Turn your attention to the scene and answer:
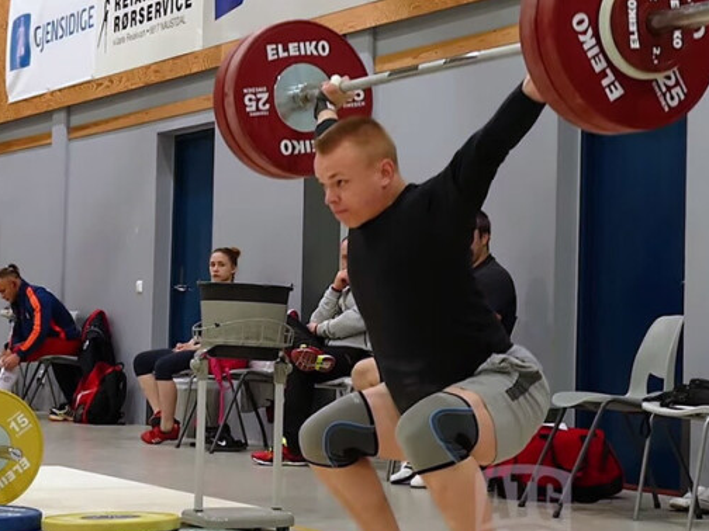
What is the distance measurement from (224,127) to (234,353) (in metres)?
0.93

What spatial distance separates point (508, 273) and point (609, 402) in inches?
41.6

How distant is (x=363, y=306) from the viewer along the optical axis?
10.2 ft

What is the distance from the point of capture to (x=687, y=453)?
19.7ft

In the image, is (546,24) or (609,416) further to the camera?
(609,416)

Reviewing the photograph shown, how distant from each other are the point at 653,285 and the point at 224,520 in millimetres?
2748

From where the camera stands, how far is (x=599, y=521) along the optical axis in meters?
5.16

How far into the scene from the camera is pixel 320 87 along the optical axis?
4.01 m

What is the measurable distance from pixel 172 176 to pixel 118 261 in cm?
82

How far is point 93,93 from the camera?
406 inches

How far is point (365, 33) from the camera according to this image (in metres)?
7.78

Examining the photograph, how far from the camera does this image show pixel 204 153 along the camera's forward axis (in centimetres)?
944

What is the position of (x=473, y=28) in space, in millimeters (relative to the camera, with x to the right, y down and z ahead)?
(628, -1252, 7048)

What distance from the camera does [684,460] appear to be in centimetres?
571

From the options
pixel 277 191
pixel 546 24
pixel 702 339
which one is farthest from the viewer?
pixel 277 191

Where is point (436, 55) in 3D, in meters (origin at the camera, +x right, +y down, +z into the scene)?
(0.45, -1.15, 7.27)

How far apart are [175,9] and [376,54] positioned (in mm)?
2117

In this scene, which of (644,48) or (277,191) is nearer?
(644,48)

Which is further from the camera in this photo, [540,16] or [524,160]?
[524,160]

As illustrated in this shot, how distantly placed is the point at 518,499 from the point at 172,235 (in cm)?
457

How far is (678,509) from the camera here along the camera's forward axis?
18.1ft

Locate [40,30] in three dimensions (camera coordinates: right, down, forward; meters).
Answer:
(-2.60, -1.95, 11.00)

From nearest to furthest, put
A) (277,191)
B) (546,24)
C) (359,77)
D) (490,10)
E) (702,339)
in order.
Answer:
(546,24)
(359,77)
(702,339)
(490,10)
(277,191)
